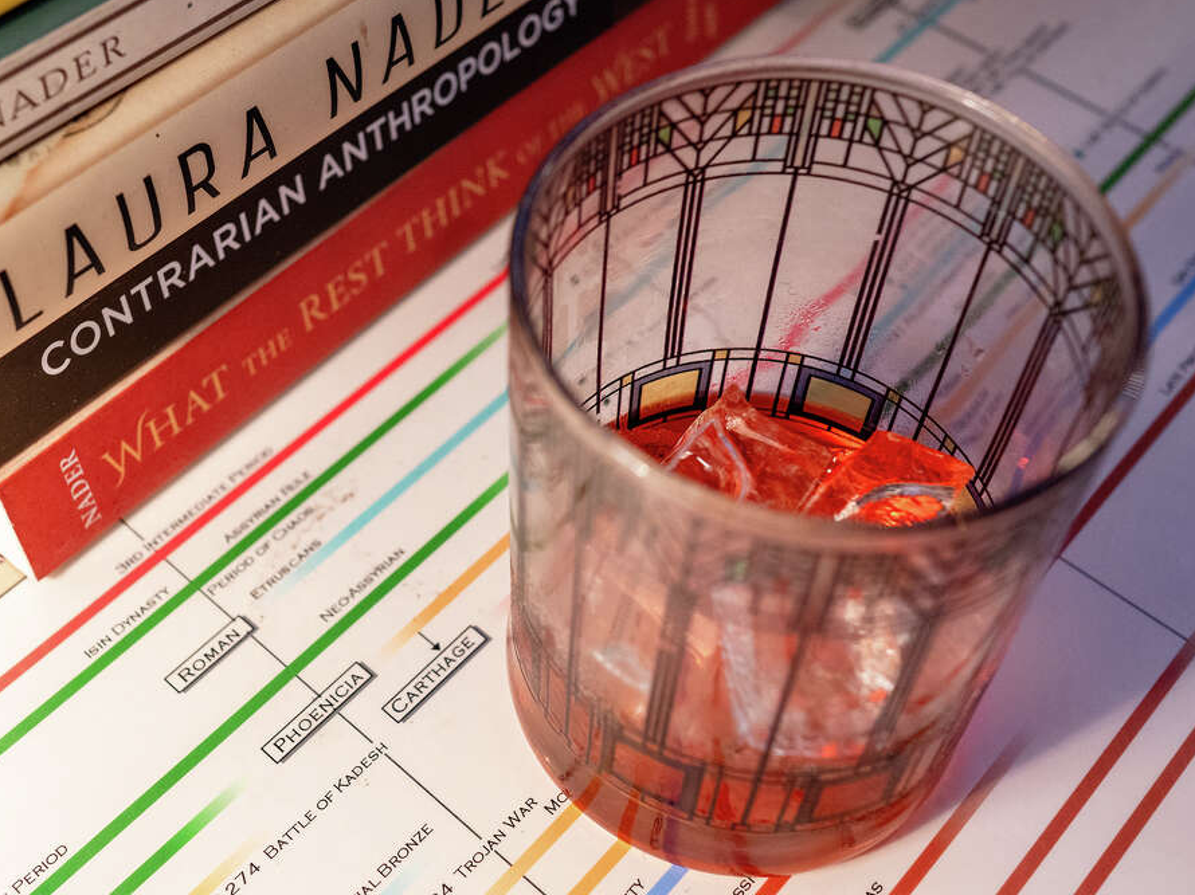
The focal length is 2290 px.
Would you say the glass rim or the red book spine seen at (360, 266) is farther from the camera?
My answer is the red book spine.
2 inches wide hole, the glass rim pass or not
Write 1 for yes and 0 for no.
0
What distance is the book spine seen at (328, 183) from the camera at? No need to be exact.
It's roughly 15 inches from the lens.
